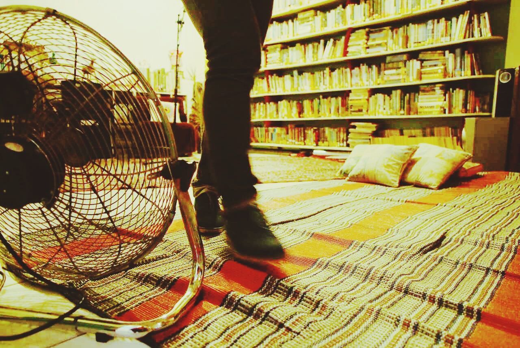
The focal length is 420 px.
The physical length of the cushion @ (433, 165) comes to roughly 0.42 m.
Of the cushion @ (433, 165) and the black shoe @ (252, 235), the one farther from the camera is the cushion.
